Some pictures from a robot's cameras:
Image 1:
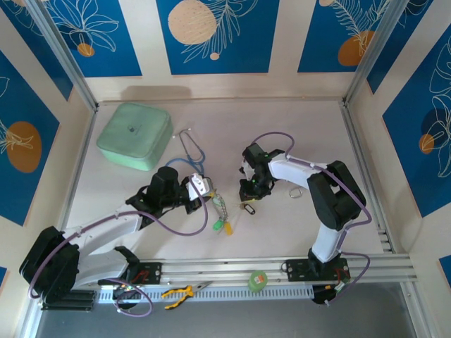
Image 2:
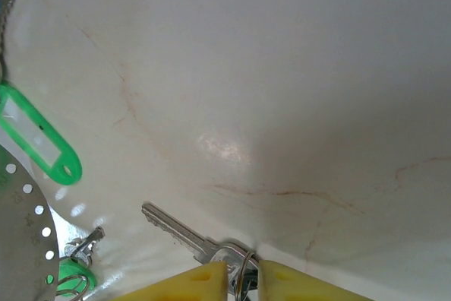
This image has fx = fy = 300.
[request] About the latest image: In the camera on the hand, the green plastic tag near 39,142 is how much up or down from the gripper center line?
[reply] 27 mm up.
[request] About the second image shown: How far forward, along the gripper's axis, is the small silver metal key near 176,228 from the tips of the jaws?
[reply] Approx. 24 mm.
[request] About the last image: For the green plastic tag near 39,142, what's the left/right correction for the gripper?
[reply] 85 mm to the left.
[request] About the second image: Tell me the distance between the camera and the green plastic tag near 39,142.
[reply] Approx. 123 mm.
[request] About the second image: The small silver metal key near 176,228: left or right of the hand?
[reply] Left.
